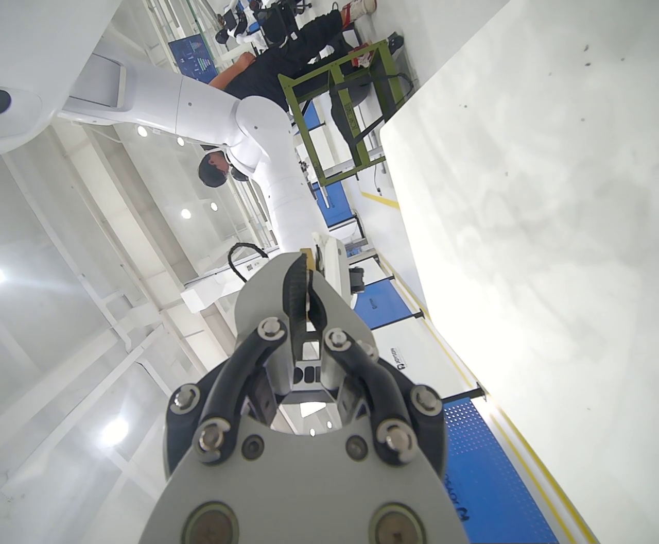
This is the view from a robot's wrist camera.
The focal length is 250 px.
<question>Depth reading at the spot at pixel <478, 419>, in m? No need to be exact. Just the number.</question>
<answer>2.1</answer>
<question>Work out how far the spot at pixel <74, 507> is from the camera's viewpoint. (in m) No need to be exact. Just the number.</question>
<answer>1.9</answer>
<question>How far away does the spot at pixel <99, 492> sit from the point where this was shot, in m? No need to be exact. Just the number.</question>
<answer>2.1</answer>
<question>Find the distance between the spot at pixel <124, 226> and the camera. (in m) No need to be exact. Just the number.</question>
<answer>3.3</answer>
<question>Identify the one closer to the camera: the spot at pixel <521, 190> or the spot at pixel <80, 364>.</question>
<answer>spot at pixel <521, 190></answer>
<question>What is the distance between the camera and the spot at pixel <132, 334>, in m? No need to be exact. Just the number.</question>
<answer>3.1</answer>
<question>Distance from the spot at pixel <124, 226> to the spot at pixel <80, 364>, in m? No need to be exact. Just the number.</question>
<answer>1.8</answer>
